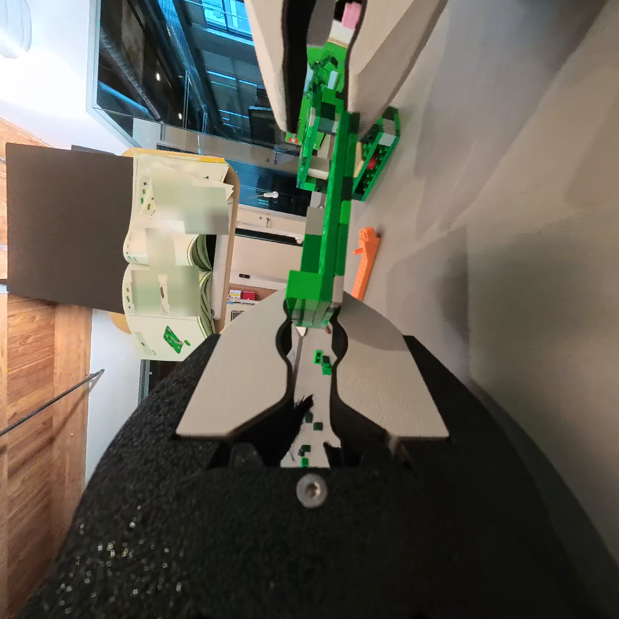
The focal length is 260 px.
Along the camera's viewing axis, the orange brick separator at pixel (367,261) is 20 cm out.
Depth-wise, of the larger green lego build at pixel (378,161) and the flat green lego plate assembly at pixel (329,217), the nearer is the flat green lego plate assembly.
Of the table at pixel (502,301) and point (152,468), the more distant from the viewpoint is the table at pixel (502,301).
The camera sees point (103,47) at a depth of 285 cm.
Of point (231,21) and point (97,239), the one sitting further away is point (231,21).
